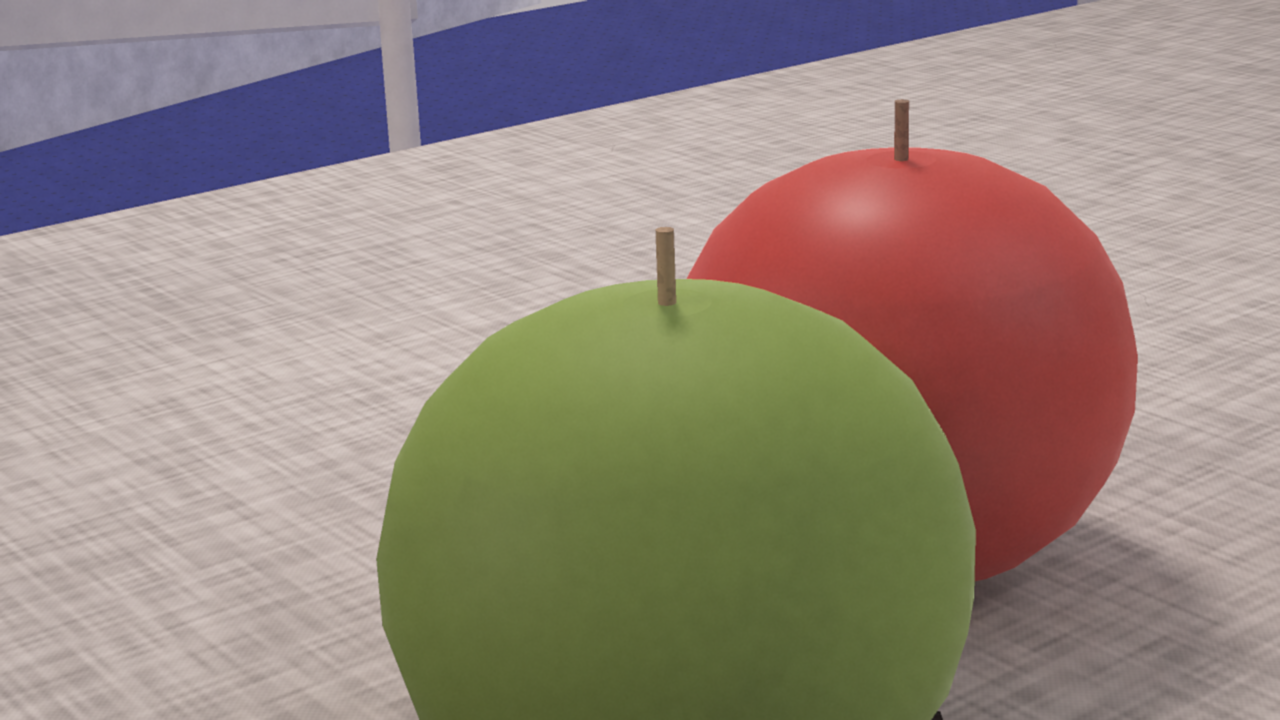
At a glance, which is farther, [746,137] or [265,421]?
[746,137]

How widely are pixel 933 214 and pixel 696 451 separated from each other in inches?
3.85

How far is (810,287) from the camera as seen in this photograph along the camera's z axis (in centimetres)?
32.4

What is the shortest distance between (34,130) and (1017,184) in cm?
426.1

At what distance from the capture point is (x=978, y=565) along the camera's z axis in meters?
0.336

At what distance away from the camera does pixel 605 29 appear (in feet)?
17.392

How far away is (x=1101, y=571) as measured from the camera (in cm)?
36.3

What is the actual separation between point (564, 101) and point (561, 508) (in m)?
4.335

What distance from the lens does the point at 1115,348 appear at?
0.333 metres

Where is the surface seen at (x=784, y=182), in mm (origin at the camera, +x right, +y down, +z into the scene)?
(25, -31, 348)

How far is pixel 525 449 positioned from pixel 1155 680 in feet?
0.427

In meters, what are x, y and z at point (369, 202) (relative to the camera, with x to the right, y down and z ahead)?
(-0.082, -0.048, 0.612)

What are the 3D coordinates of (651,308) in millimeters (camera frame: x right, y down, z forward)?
(2, -7, 267)

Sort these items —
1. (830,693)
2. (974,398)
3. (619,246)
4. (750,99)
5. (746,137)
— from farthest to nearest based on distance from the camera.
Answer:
(750,99) > (746,137) > (619,246) > (974,398) > (830,693)

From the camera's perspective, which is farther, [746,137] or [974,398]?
[746,137]

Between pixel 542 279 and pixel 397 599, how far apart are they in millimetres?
277

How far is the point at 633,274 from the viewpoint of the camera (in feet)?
1.758

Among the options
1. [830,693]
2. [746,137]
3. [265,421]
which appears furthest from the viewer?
[746,137]

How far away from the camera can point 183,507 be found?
1.327ft

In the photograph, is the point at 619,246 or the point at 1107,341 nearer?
the point at 1107,341

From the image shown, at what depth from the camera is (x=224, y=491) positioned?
41.1 cm

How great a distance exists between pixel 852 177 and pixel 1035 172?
0.955ft

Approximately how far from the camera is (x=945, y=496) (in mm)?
262
